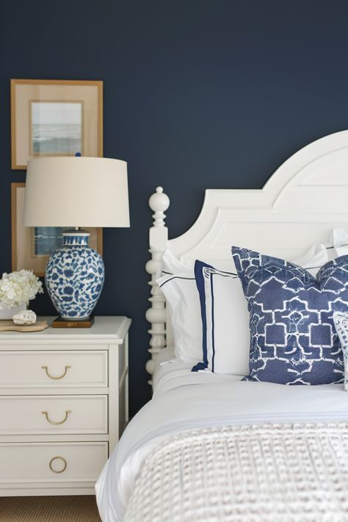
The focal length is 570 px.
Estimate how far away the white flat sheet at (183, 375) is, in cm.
210.2
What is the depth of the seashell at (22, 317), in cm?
235.0
